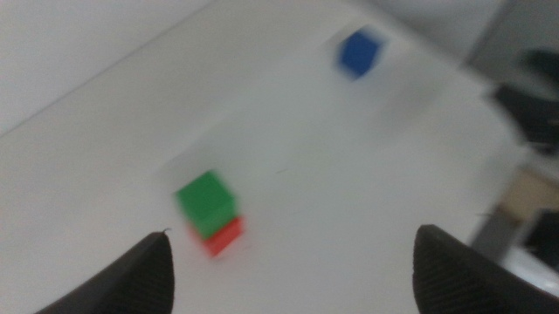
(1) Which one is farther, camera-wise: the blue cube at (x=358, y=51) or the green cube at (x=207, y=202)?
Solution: The blue cube.
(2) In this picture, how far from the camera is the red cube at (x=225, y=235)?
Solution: Maybe 48.2 centimeters.
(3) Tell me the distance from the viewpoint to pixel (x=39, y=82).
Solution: Close to 59.5 centimeters.
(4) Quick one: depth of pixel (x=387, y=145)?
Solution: About 60.7 centimeters.
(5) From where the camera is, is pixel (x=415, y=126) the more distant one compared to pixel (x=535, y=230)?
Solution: yes
